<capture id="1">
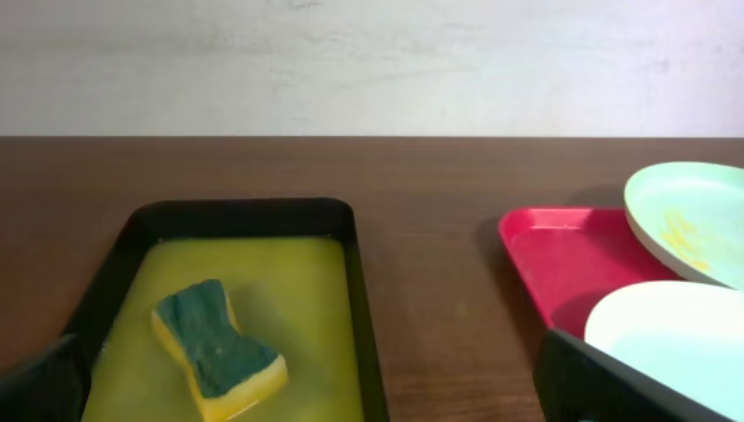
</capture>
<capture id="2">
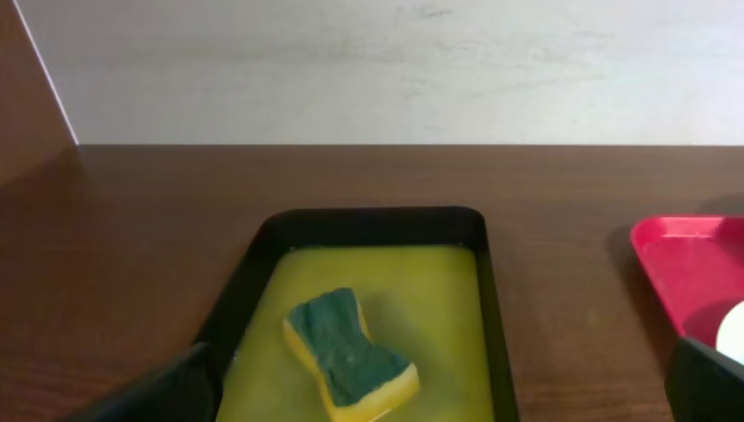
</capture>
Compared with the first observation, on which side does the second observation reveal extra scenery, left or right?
left
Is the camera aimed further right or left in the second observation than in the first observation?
left
